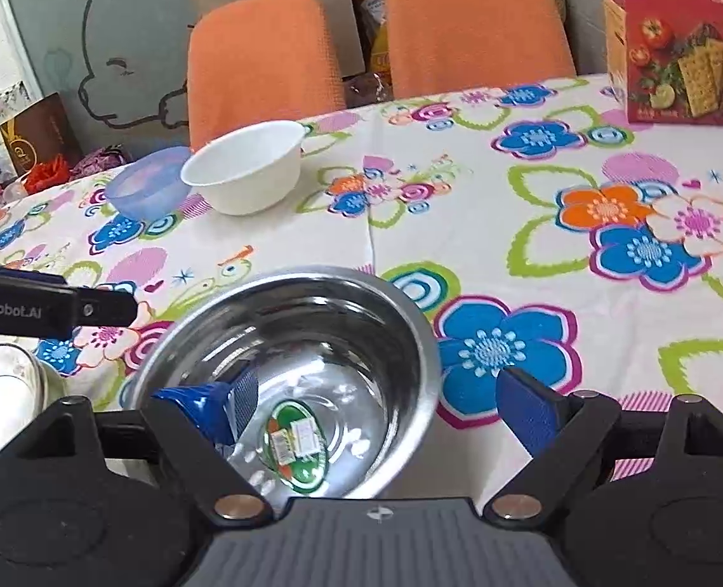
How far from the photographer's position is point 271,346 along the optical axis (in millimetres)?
241

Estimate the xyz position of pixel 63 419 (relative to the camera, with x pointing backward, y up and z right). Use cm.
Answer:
(-7.8, -2.6, -5.8)

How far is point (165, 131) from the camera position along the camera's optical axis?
5.147 feet

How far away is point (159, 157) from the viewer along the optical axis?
1.513ft

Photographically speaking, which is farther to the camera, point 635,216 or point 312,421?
point 635,216

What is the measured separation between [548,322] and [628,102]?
0.27m

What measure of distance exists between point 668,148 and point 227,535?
417 millimetres

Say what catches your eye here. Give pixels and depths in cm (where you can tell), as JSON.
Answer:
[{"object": "steel bowl", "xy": [294, 366], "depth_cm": 24.1}, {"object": "translucent blue bowl", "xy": [148, 182]}, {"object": "white bowl", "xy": [246, 166]}, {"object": "red cracker box", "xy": [719, 49], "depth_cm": 28.5}]

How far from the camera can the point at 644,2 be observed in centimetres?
29.3

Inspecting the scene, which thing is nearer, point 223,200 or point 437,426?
point 437,426

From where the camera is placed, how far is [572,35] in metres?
1.06

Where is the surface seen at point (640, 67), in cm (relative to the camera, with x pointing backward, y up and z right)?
(-33.0, 19.4, 24.5)

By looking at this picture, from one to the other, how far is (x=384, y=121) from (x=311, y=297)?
316 mm

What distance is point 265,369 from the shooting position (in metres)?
0.24

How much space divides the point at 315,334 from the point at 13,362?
0.721 feet

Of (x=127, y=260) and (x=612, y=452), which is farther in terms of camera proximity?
(x=127, y=260)

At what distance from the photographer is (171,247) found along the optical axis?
0.39 metres

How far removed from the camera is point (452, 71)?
854 mm
